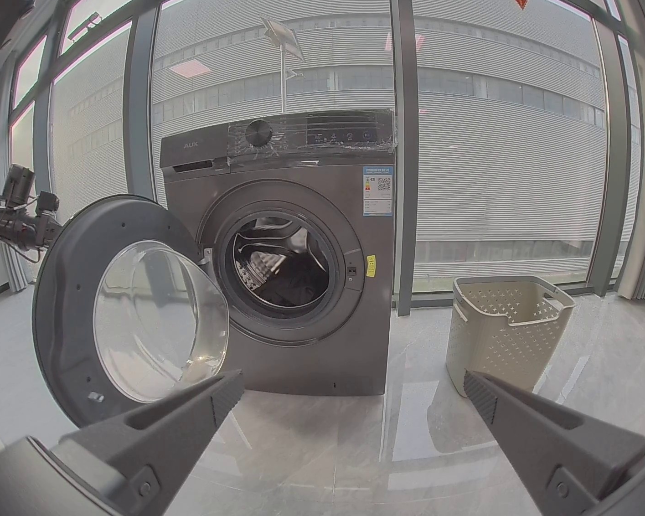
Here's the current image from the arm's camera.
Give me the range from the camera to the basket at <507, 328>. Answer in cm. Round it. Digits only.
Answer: 52
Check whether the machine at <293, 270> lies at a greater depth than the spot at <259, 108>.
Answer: Nope
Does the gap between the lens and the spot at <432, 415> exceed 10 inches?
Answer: Yep
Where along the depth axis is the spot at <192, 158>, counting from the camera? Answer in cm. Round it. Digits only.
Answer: 52
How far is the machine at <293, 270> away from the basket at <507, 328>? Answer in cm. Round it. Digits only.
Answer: 61
